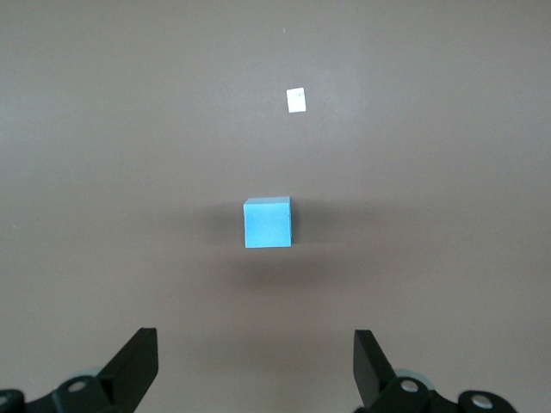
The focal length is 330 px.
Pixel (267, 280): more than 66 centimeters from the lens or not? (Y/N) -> N
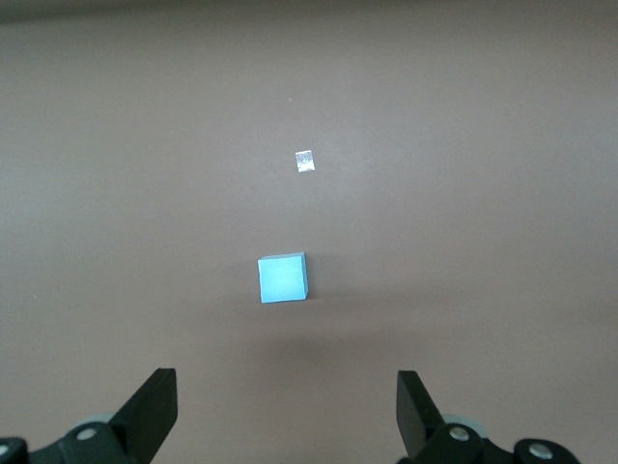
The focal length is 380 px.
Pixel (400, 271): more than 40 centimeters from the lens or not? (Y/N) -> Y
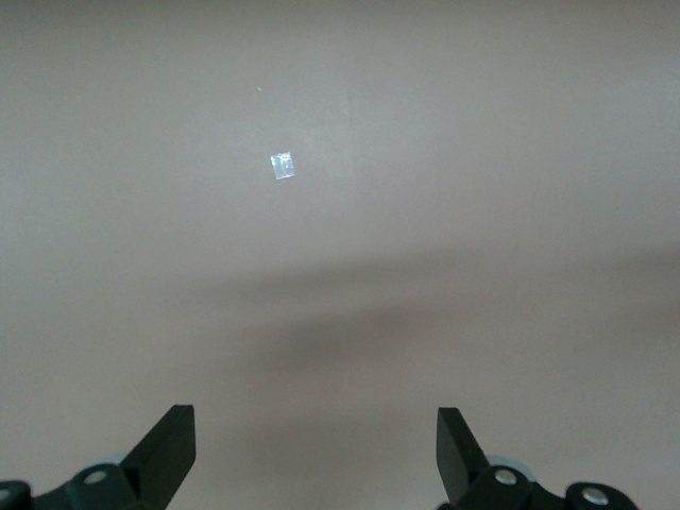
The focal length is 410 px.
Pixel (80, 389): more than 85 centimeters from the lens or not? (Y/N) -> N
